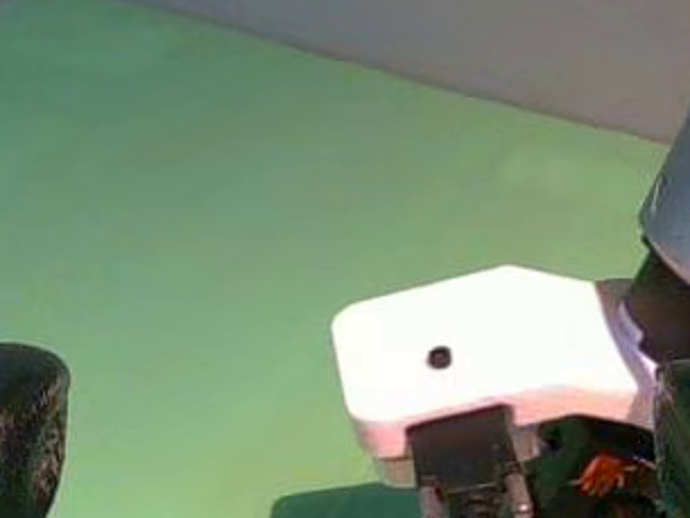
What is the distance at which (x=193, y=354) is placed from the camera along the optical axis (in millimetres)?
401

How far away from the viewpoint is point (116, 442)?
0.36m

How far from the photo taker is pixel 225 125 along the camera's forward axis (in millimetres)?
556

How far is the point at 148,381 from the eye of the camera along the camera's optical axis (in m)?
0.39

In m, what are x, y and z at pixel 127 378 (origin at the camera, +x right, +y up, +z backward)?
(-0.093, -0.052, -0.385)

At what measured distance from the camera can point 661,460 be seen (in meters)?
0.10

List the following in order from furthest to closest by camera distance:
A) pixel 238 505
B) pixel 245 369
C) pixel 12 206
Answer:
pixel 12 206 → pixel 245 369 → pixel 238 505

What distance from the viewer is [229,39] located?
0.65 m

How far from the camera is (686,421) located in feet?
0.32

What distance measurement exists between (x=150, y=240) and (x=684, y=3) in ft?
1.03

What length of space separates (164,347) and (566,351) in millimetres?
232

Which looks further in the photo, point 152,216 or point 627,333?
point 152,216

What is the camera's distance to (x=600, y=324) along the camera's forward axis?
0.22 m

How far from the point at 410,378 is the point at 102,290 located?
0.26 meters

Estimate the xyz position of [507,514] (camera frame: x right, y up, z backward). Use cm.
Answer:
(3.5, -5.5, -19.5)

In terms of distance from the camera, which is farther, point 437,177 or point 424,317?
point 437,177

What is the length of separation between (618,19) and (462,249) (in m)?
0.17

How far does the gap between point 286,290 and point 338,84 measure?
209mm

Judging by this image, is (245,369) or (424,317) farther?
(245,369)

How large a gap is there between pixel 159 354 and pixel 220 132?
0.19 meters

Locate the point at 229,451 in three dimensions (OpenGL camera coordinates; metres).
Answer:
(-0.046, -0.077, -0.359)

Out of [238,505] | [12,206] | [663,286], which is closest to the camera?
[663,286]

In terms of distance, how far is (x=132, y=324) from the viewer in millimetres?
413
